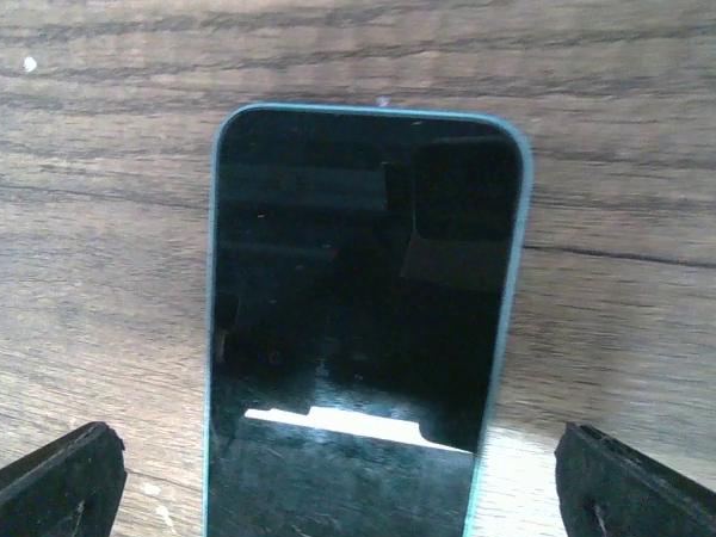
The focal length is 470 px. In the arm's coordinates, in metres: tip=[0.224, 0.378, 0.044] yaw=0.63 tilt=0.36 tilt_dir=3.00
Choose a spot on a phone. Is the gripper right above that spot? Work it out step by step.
Phone: at (366, 227)
Going straight down, the gripper lands at: (361, 409)
Error right in the picture ≈ 0.001 m
Error up in the picture ≈ 0.045 m
Picture right, in the arm's axes = (cos(yaw), sin(yaw)) = (cos(0.63), sin(0.63)) = (0.808, 0.589)
Picture up, in the arm's axes = (-sin(yaw), cos(yaw)) = (-0.589, 0.808)
Move = error right · picture right + error up · picture up = 0.001 · (0.808, 0.589) + 0.045 · (-0.589, 0.808) = (-0.026, 0.037) m
Goal = tip + move = (0.224, 0.378) + (-0.026, 0.037) = (0.198, 0.415) m
Length of the move = √((-0.026)² + 0.037²) = 0.045 m
Lined up (within 0.02 m)? 0.045 ≥ 0.02, so no
